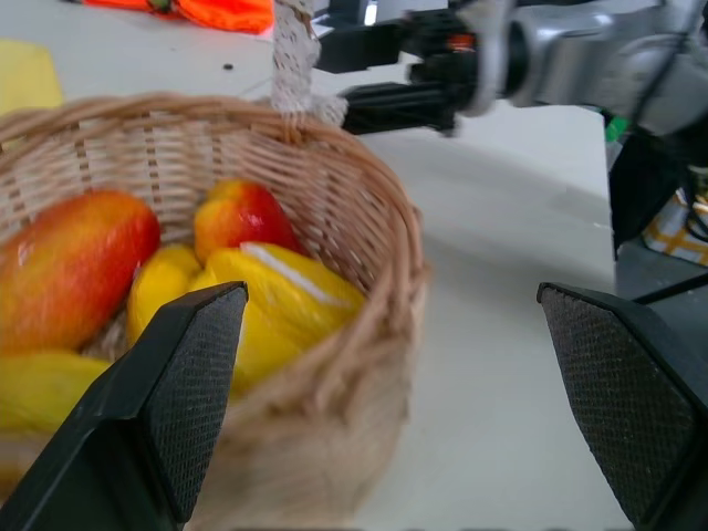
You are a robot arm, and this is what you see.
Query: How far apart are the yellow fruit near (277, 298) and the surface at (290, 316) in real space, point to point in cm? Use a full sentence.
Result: A straight line from the yellow fruit near (277, 298) to the surface at (290, 316) would be 1.0 centimetres long.
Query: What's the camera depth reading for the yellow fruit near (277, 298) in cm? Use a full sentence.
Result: Judging by eye, the yellow fruit near (277, 298) is 17.8 centimetres from the camera.
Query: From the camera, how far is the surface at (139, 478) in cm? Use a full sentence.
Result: Measured from the camera, the surface at (139, 478) is 6.1 centimetres away.
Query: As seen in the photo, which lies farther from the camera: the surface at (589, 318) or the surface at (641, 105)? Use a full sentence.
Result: Between the surface at (641, 105) and the surface at (589, 318), the one that lies farther from the camera is the surface at (641, 105).
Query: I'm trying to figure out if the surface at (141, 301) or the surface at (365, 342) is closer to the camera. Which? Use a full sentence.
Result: In the depth comparison of the surface at (141, 301) and the surface at (365, 342), the closer one is the surface at (365, 342).
